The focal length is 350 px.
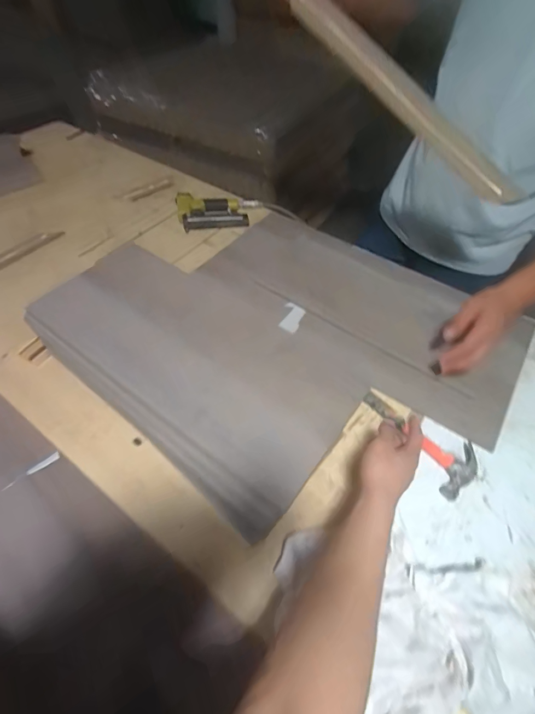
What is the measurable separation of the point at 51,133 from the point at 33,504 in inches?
51.07

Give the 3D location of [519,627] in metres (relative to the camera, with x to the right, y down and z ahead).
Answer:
(0.311, 0.333, 0.436)

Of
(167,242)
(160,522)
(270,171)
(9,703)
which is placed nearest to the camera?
(9,703)

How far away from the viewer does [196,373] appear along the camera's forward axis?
0.532 metres

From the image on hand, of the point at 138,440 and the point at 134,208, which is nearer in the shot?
the point at 138,440

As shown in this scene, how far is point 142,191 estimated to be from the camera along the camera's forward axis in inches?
42.04

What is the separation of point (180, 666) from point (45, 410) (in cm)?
45.6

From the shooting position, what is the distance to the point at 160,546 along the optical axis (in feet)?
1.727

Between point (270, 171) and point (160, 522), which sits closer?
point (160, 522)

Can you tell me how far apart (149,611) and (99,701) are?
0.302 ft

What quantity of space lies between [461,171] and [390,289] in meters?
0.301

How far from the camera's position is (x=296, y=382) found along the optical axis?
522mm

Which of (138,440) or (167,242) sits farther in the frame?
(167,242)

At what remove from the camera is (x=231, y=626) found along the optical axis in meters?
0.457

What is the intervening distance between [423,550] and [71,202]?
1.206 meters

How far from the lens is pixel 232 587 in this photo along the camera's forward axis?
1.602 feet

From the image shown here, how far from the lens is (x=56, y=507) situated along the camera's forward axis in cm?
54.5

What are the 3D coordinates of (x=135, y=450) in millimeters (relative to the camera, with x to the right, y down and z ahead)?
(-225, 159, 602)

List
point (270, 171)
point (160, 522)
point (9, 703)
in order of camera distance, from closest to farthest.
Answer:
point (9, 703) → point (160, 522) → point (270, 171)

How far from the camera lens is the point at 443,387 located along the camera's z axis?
0.693m

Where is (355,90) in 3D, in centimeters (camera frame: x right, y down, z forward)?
(41.9, -126.4, 167.9)

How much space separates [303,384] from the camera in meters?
0.521

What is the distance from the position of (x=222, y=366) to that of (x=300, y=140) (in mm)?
1646
